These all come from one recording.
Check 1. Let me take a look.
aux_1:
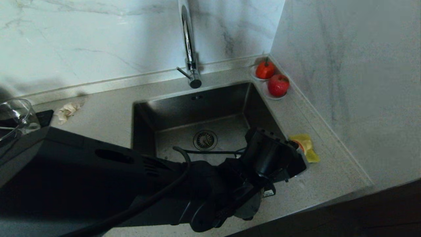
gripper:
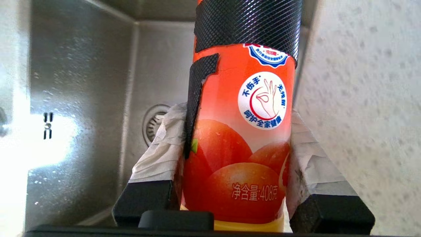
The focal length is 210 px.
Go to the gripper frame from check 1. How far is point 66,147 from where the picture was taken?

~407 millimetres.

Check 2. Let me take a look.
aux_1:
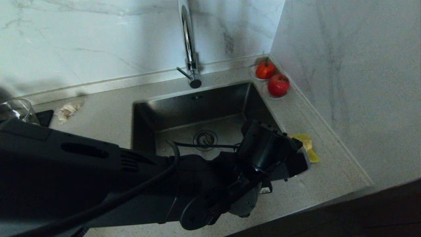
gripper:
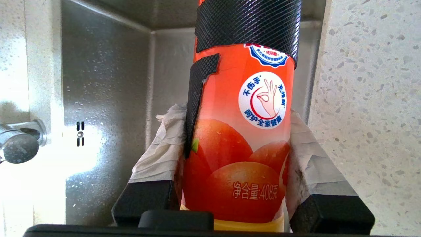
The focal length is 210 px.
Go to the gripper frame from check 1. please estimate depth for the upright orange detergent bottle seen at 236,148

~96 millimetres.

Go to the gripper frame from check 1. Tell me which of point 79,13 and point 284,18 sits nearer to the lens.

Point 284,18.

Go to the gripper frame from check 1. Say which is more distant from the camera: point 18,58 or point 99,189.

Point 99,189.

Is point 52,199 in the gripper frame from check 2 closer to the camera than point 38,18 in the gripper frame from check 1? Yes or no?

No.

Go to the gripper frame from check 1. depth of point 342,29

~145 millimetres.

